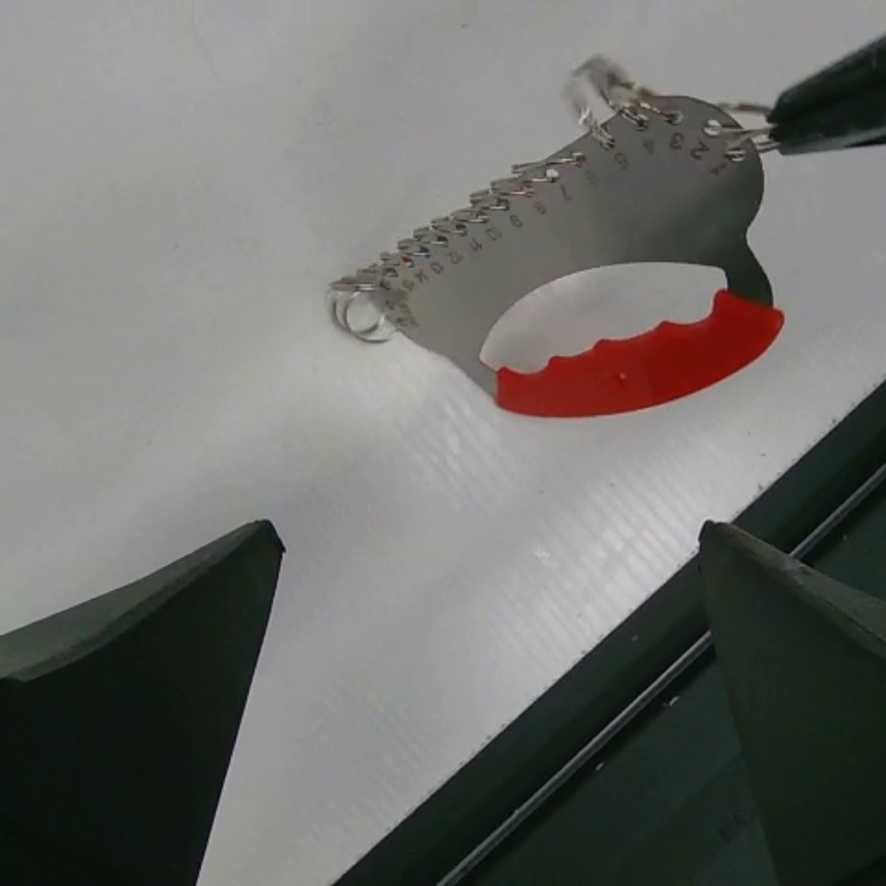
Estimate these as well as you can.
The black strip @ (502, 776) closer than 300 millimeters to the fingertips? Yes
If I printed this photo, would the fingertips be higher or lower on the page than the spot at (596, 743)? Higher
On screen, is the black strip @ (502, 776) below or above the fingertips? Below
